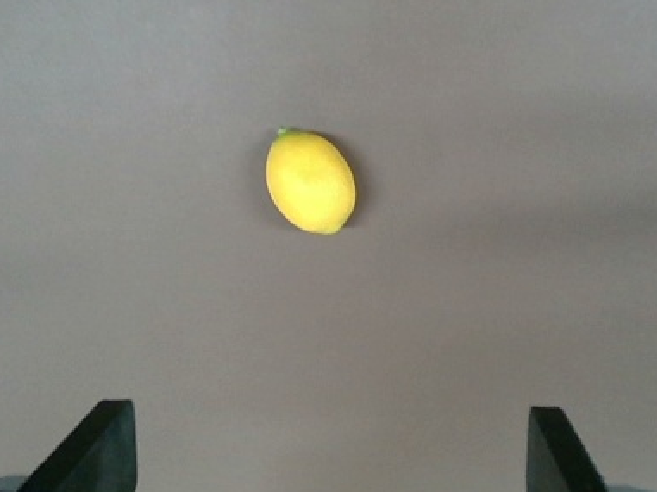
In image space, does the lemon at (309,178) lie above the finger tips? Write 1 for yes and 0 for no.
1
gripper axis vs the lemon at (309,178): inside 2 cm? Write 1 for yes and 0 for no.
0
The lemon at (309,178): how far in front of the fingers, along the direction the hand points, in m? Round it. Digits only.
0.36
